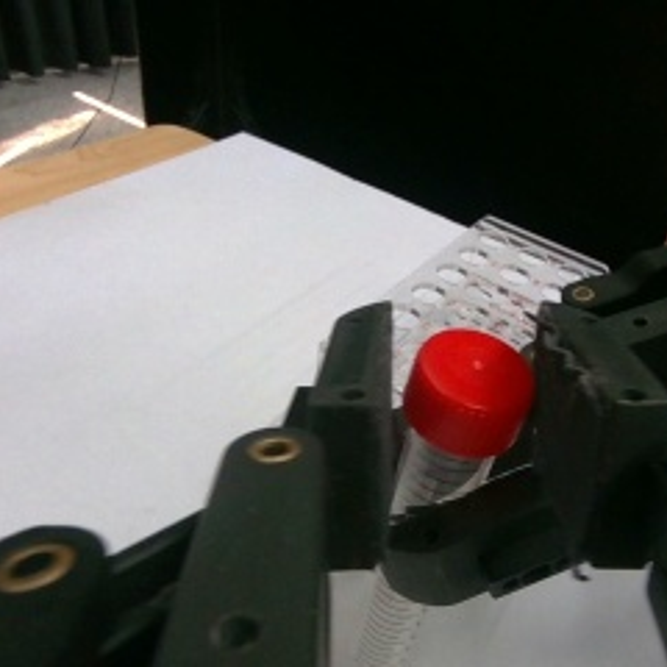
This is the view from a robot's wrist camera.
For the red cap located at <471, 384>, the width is two centimetres.
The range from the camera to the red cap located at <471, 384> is ten centimetres.
